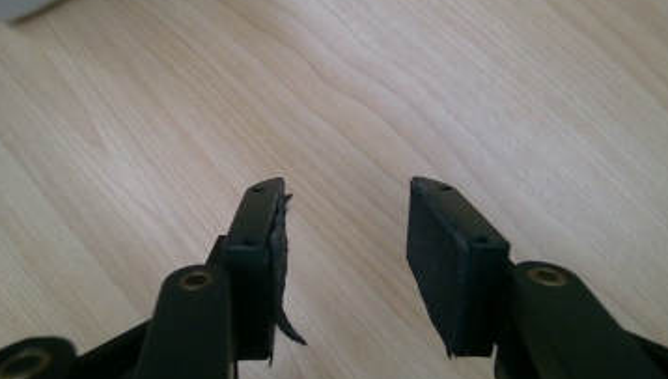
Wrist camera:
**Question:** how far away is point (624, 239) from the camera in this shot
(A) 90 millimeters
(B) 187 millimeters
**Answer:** (B)

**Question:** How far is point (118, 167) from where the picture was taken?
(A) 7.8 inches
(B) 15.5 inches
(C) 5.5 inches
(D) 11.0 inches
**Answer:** (A)

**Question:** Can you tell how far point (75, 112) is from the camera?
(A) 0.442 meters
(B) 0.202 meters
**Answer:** (B)

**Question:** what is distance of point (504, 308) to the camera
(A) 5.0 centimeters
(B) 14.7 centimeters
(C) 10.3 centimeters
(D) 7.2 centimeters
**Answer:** (D)

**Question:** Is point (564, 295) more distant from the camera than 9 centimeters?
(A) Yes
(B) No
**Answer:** (B)

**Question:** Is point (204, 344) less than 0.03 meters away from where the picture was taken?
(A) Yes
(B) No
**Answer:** (B)

